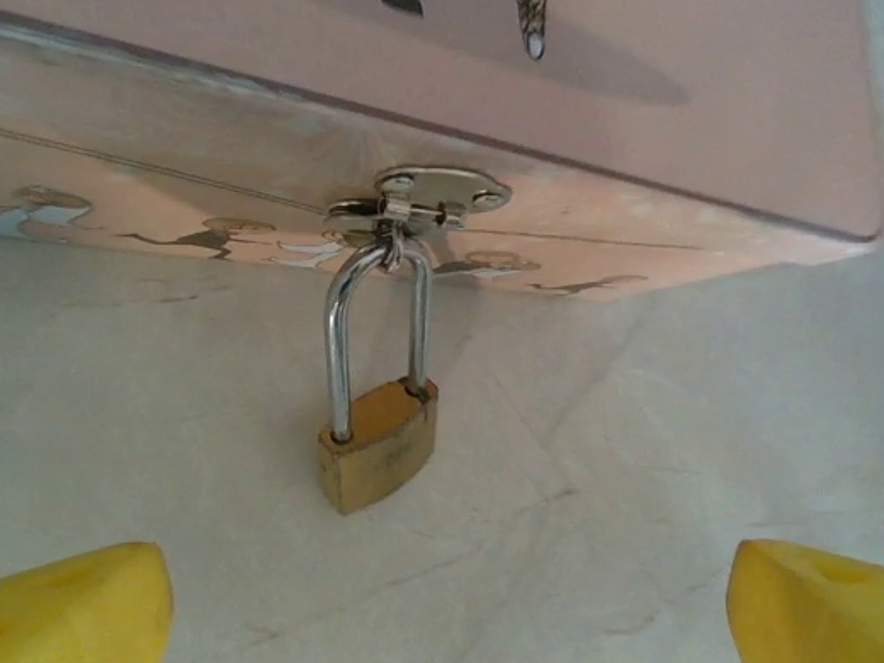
After going 0.05 meters forward, am I still short of the hasp seen at 420,194?
no
Across and up/down, how far is the hasp seen at 420,194 from where the TCP is pointing, in m? Round it.
left by 0.00 meters, then up by 0.05 meters
